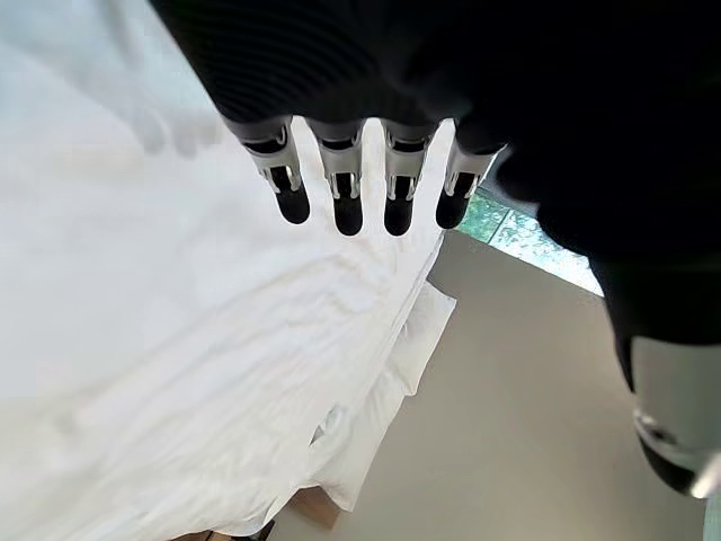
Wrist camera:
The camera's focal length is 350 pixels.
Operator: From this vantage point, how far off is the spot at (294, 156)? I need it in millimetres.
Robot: Estimated at 122 mm.
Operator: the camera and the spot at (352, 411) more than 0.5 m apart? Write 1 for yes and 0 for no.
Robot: 1
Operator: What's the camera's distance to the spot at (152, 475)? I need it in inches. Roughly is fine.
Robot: Its depth is about 12 in.
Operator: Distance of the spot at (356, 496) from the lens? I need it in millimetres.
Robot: The camera is 1270 mm from the spot at (356, 496).
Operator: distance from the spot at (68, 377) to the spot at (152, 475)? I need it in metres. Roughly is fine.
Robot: That's roughly 0.18 m.
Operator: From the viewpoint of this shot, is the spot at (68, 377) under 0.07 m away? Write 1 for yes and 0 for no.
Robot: 0
